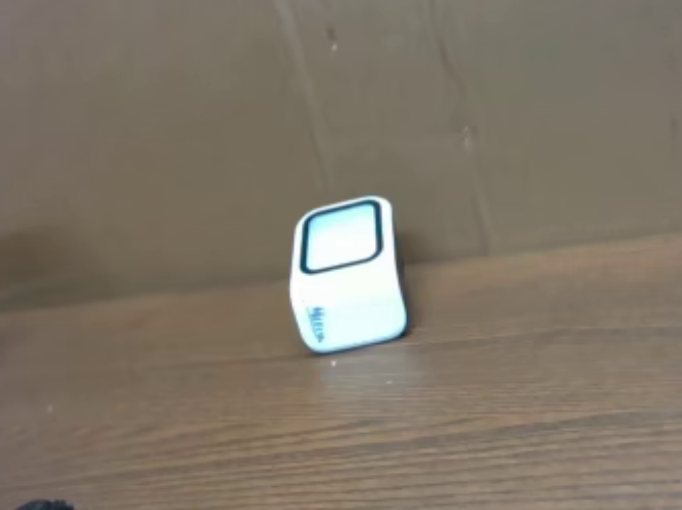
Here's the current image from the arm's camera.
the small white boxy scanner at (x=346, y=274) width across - 9.1 centimeters
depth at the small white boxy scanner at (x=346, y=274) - 53.4 centimeters
